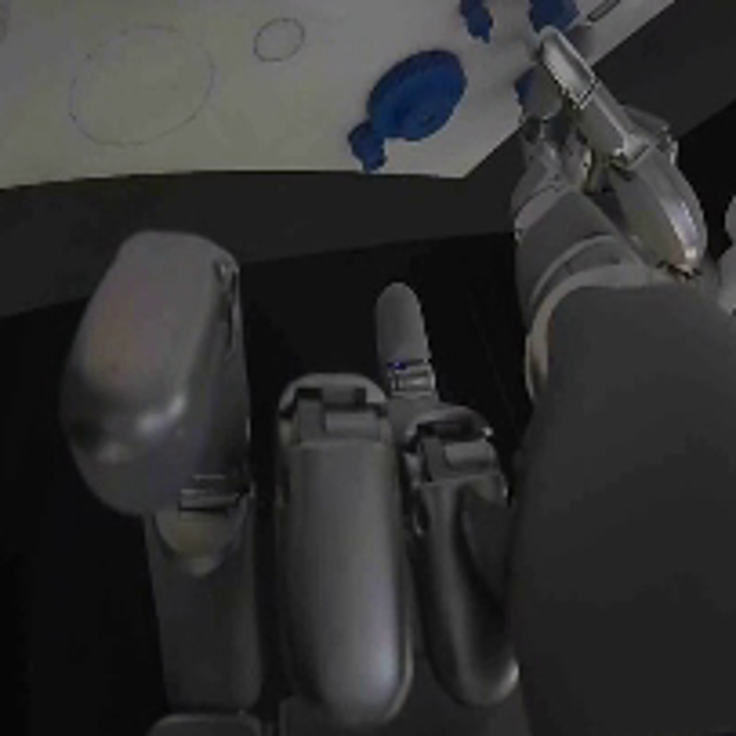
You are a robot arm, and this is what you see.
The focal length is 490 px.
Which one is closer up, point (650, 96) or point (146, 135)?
point (146, 135)

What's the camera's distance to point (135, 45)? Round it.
~0.18 m

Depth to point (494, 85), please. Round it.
~0.31 m

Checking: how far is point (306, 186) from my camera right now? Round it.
~0.35 m

